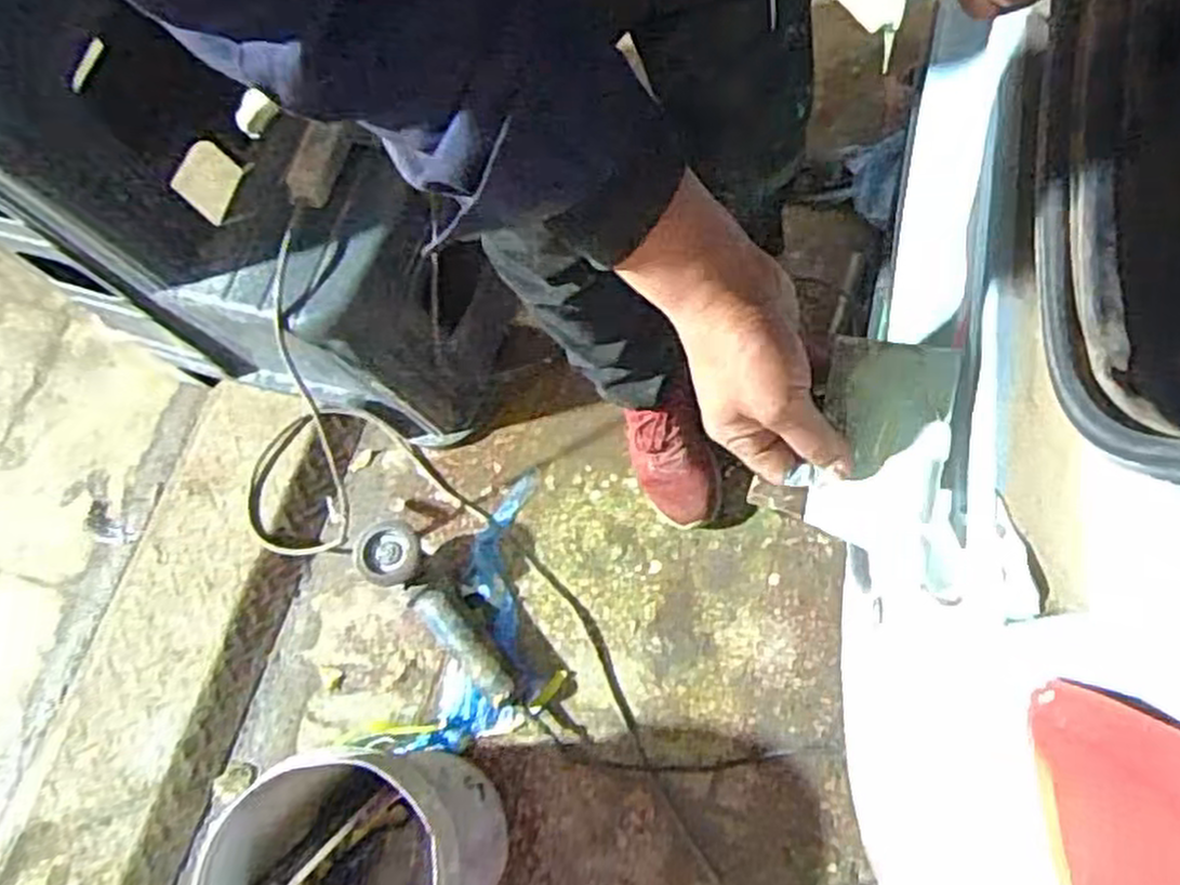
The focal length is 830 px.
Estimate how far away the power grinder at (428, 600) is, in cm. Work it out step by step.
Endpoints: (358, 539), (518, 697)
True size ≈ 29.6 cm
Size in pixels = √((518 - 358)² + (697 - 539)²) = 225 px
Distance = focal length · true size / size in pixels = 830 · 29.6 / 225 = 109.2 cm
